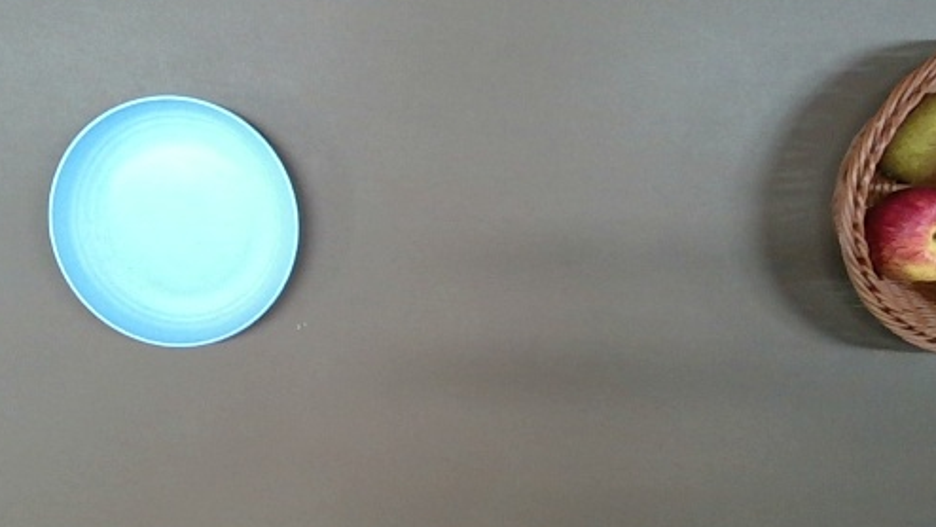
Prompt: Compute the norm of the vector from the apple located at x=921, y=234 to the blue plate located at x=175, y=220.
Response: Close to 56.9 centimeters.

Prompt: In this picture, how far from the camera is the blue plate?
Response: Around 60.0 centimeters.

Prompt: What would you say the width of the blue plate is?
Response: Looks like 20.1 centimeters.

